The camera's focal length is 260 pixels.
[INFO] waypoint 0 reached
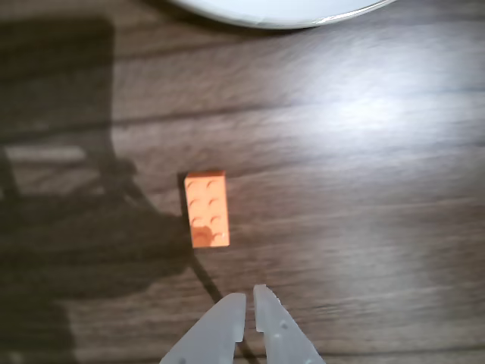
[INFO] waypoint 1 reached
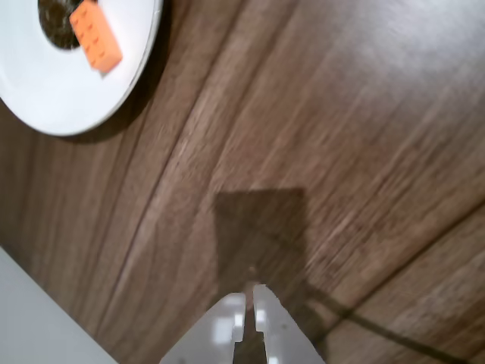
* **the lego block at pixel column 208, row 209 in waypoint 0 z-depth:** 0.109m
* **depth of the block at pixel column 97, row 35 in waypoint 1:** 0.156m
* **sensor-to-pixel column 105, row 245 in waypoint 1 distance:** 0.224m
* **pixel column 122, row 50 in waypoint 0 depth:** 0.101m
